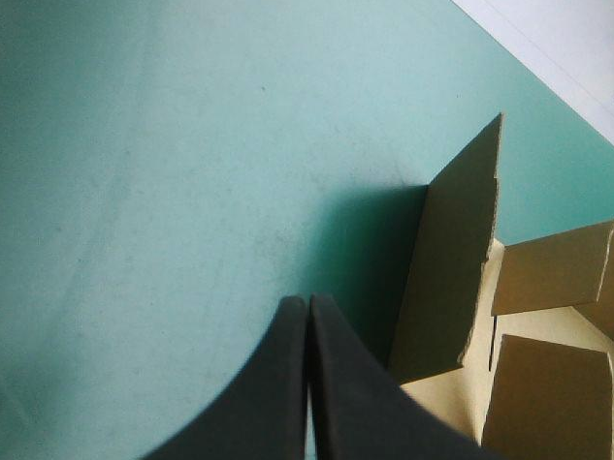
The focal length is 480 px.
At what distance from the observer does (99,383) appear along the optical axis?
22.7cm

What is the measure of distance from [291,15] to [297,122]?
0.276ft

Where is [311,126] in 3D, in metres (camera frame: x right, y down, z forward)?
(0.003, -0.072, 0.327)

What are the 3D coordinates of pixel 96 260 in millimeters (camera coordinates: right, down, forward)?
(-104, 15, 240)

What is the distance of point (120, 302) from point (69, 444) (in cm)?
6.4

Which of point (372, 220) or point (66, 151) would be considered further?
point (372, 220)

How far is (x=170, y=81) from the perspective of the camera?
0.941 ft

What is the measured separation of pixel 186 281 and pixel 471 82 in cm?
32.9

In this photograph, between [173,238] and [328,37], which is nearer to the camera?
[173,238]

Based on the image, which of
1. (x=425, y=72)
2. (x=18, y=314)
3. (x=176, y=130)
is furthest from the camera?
(x=425, y=72)

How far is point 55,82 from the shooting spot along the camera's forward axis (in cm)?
25.0

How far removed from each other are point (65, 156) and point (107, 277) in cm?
6.6

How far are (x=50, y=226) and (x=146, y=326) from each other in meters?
0.07

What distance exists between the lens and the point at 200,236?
10.72 inches

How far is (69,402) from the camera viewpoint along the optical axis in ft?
0.71

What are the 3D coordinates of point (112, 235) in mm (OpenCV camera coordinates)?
(-100, 3, 247)

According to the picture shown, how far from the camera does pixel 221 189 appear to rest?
0.29 meters

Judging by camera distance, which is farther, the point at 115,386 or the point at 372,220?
the point at 372,220

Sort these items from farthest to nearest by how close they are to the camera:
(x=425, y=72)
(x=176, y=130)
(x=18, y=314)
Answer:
1. (x=425, y=72)
2. (x=176, y=130)
3. (x=18, y=314)

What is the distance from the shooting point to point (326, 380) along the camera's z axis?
8.1cm

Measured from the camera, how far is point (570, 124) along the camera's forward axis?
0.53 meters

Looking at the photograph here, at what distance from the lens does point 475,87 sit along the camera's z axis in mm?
446

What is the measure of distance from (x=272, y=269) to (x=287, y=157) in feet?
0.25
